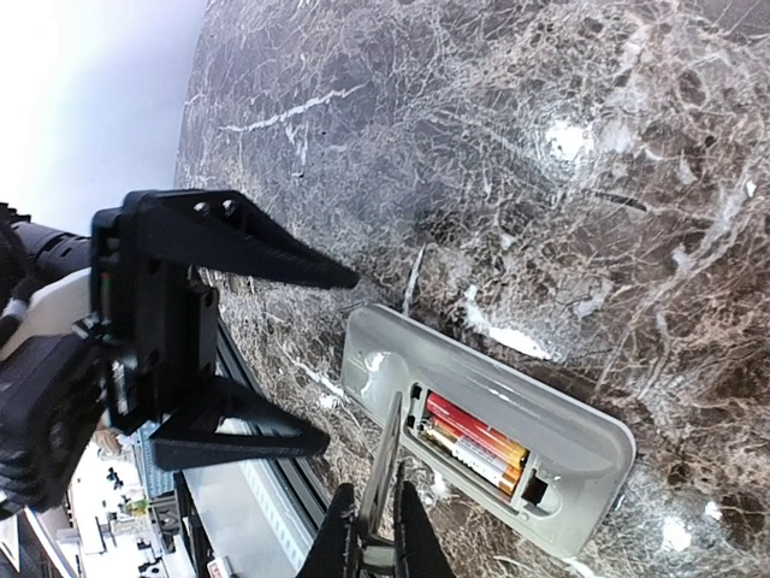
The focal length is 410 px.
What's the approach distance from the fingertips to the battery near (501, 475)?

~0.7 inches

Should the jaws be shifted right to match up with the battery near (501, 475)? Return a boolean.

true

